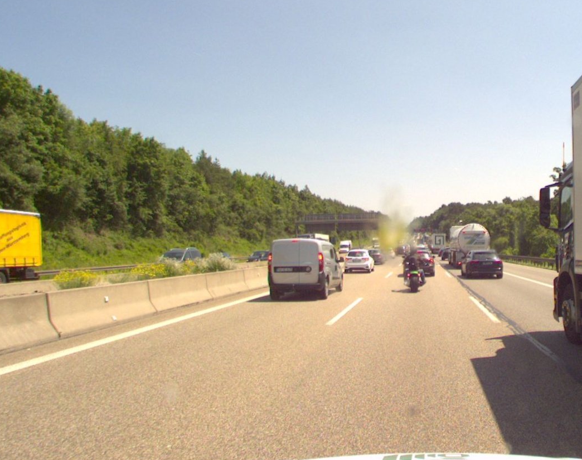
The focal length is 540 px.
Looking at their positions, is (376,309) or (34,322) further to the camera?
(376,309)

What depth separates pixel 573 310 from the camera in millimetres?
7481

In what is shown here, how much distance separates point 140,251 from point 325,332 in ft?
199

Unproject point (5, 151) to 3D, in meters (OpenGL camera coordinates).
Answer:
(-23.39, 6.49, -53.92)

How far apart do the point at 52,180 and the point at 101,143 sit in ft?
61.3

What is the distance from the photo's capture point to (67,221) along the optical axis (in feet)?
197

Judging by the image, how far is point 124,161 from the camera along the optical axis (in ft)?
243

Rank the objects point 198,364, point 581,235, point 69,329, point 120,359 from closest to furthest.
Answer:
point 581,235 < point 198,364 < point 120,359 < point 69,329

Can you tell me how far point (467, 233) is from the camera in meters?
37.8

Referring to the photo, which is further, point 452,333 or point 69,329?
point 69,329

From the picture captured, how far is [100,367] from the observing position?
7.92m

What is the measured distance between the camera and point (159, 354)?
877cm

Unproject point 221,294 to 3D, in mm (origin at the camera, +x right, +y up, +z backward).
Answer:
(-2000, -2051, -18204)

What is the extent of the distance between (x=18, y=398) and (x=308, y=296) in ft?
39.1

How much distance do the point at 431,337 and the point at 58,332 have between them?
6.58 metres

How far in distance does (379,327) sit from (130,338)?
14.7ft

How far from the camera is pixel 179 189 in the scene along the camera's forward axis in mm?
86211

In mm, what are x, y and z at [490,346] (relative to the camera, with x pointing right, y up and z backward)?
(3082, -1782, -7841)

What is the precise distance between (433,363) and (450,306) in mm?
7079

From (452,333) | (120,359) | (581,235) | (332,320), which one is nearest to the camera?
(581,235)

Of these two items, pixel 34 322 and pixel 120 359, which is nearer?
pixel 120 359

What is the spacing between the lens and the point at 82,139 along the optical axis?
6963 centimetres

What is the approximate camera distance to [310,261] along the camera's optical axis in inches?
639
